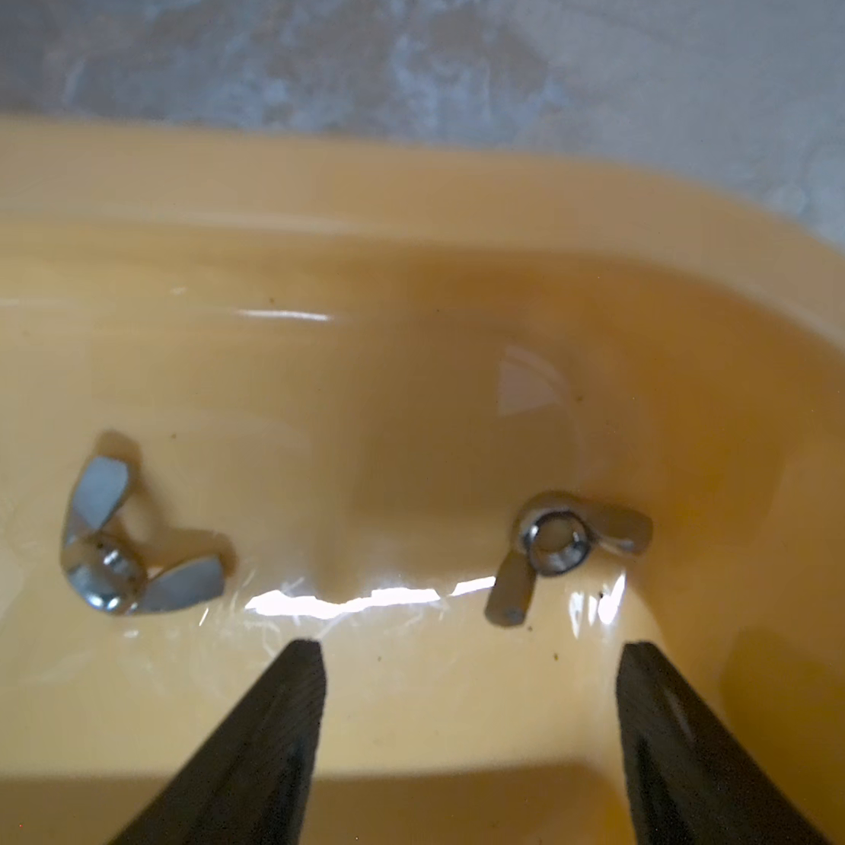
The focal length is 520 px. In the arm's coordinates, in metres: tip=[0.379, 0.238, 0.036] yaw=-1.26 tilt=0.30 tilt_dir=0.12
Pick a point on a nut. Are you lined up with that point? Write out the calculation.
Nut: at (565, 549)
Going straight down, the gripper lands at: (470, 613)
Gap right in the picture ≈ 0.020 m
Gap up in the picture ≈ 0.017 m
Picture right, in the arm's axes = (cos(yaw), sin(yaw)) = (cos(-1.26), sin(-1.26)) = (0.306, -0.952)
Picture up, in the arm's axes = (-sin(yaw), cos(yaw)) = (0.952, 0.306)
Move = gap right × picture right + gap up × picture up = 0.020 × (0.306, -0.952) + 0.017 × (0.952, 0.306) = (0.022, -0.014) m
New position = tip + move = (0.379, 0.238) + (0.022, -0.014) = (0.401, 0.224) m
Distance to move = √(0.022² + (-0.014)²) = 0.026 m
Lined up (within 0.02 m)? 0.026 ≥ 0.02, so no
